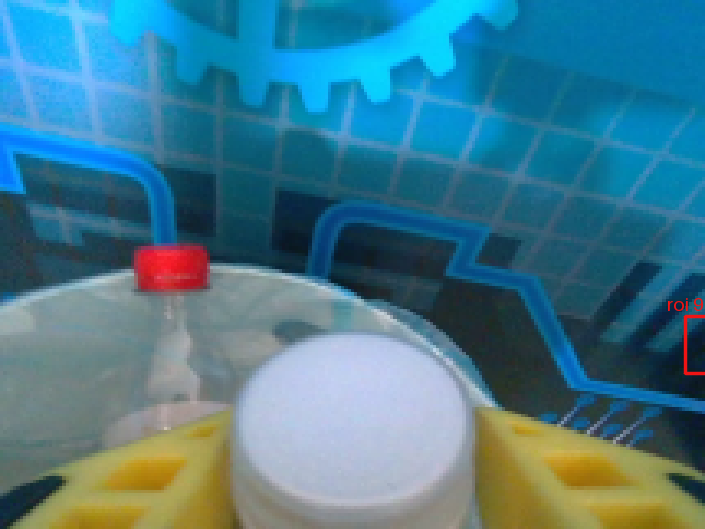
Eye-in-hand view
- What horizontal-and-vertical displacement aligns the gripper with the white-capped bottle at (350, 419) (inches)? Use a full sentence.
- Before approaching the white-capped bottle at (350, 419), the arm must first move 0.1 inches to the left and 0.8 inches up.
